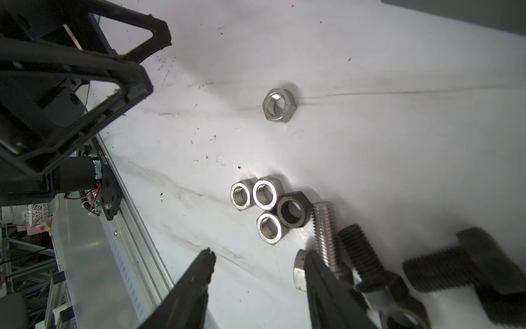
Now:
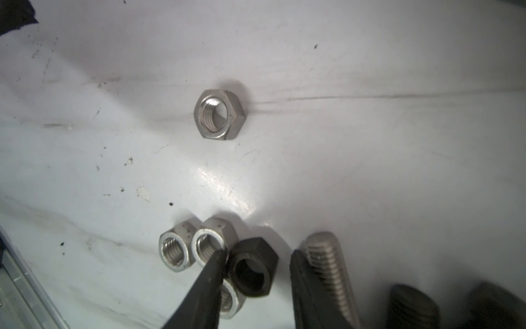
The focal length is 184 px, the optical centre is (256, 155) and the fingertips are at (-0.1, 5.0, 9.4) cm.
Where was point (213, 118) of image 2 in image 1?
[274, 108]
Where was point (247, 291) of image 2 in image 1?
[288, 224]
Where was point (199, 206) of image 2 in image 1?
[258, 168]
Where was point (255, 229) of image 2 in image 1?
[296, 186]
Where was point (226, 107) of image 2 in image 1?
[284, 99]
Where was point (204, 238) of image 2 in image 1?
[262, 186]
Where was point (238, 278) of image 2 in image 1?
[282, 215]
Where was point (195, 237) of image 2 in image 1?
[256, 185]
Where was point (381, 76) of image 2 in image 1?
[395, 78]
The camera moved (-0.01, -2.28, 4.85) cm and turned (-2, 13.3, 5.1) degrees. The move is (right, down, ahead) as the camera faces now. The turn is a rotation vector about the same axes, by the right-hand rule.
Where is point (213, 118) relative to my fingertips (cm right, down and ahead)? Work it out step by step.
Match in image 1: (274, 108)
Lens distortion: small, but non-square pixels can throw off triangulation
Depth by eye ≈ 10.5 cm
Right of the camera = (x − centre x) × depth / focal length = (213 − 256) × 10.5 / 184 = -2.5 cm
Down from the camera = (y − centre y) × depth / focal length = (118 − 155) × 10.5 / 184 = -2.1 cm
From the fingertips = (right, down, depth) − fingertips = (-2.5, -2.1, 10.5) − (-0.1, 5.0, 9.4) = (-2.4, -7.1, 1.1) cm
Between the fingers? no
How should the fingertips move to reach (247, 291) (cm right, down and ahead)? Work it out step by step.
Match in image 1: (288, 224)
Lens distortion: small
Corrected for the turn = (288, 224) rotated by (2, -13.3, -5.1) degrees = (250, 215)
Parallax in y = 215 − 291 = -76 px
Pixels from centre = 215 − 155 = 60 px
Depth = (focal length × move down − pixels from centre × move ahead) / parallax = (184 × (-2.28) − 60 × 4.85) / (-76) = (-419.52 − 291) / (-76) = -710.52 / (-76) = 9.3 cm
Right of the camera ≈ -0.5 cm
Down from the camera ≈ 6.5 cm
From the fingertips = (right, down, depth) − fingertips = (-0.5, 6.5, 9.3) − (-0.1, 5.0, 9.4) = (-0.4, 1.5, -0.1) cm
Between the fingers? maybe
